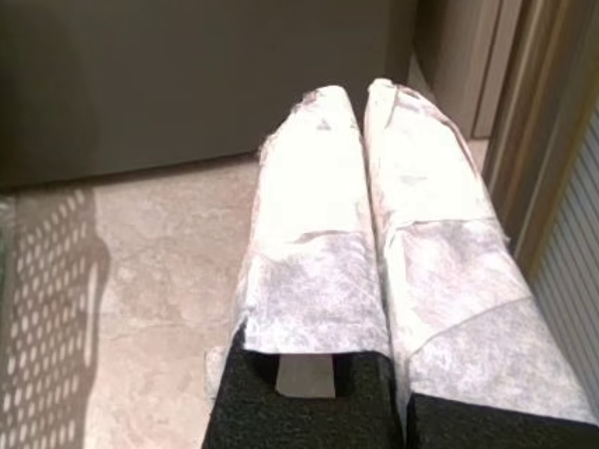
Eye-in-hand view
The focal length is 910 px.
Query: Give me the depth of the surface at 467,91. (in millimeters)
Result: Depth: 921 millimeters.
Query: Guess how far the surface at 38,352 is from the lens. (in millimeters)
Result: It's roughly 822 millimeters from the lens.
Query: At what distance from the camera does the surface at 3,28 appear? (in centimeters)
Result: About 75.3 centimeters from the camera.
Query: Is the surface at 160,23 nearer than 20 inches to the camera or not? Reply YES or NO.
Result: NO
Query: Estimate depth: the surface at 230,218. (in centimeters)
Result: The depth is 92.1 centimeters.
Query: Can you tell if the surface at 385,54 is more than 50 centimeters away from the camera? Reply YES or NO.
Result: YES
